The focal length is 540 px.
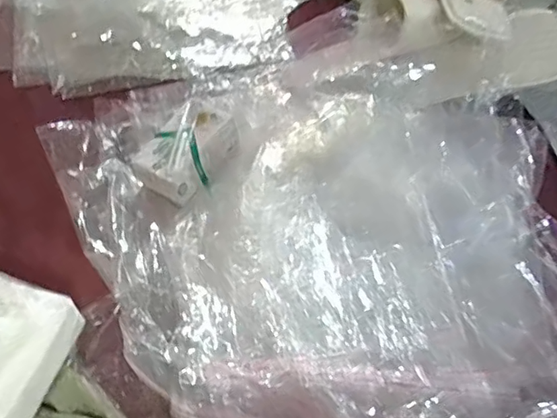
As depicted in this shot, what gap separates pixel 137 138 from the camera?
62.8 centimetres

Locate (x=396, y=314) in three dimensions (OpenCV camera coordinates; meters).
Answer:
(0.112, 0.104, 0.517)

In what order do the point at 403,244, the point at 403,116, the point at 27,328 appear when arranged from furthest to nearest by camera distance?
the point at 403,116 → the point at 403,244 → the point at 27,328

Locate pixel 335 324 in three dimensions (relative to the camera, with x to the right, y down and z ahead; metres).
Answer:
(0.052, 0.110, 0.498)

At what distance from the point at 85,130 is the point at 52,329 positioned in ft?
0.809

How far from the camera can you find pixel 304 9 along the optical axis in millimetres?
734

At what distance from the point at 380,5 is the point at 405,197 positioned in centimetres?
25.0

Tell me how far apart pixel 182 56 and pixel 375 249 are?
1.128 feet

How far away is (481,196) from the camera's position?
0.585 m

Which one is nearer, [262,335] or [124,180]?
[262,335]

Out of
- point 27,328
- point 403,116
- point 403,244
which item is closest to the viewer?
point 27,328

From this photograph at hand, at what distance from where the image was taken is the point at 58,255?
1.819 feet

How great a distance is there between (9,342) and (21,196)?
208 mm

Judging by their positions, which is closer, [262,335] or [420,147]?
[262,335]

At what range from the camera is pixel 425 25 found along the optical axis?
65.3 centimetres

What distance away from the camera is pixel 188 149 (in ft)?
1.892

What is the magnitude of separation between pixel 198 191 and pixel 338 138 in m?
0.162

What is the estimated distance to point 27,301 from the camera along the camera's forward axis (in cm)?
46.0

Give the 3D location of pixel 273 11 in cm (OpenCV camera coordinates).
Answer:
(-1.0, -24.7, 74.7)

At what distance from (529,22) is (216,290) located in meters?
0.455

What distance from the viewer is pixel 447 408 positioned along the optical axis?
478 millimetres

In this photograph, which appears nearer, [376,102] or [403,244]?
[403,244]

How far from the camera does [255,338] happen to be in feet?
1.552
